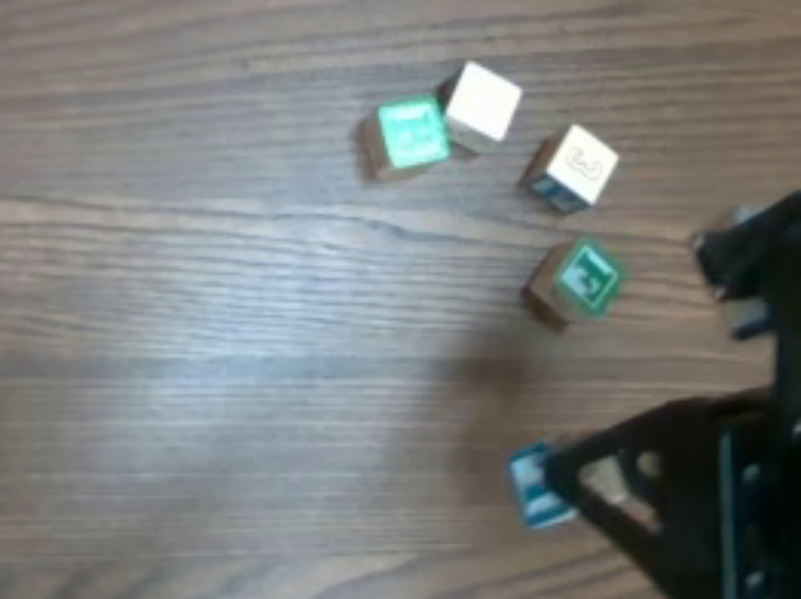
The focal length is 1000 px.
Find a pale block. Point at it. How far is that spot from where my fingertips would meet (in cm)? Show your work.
Where the fingertips would meet: pixel (416, 595), depth ≈ 9.5 cm
Pale block: pixel (576, 166), depth ≈ 48.5 cm
Ahead = object depth − fingertip depth = 48.5 − 9.5 = 39.0 cm
Right of the fingertips ≈ 7.4 cm
Down from the fingertips ≈ -7.1 cm
Distance = √(ahead² + right² + down²) = √(39.0² + 7.4² + (-7.1)²) = 40.3 cm
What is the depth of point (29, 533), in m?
0.419
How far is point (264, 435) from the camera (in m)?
0.454
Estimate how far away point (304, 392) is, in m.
0.462
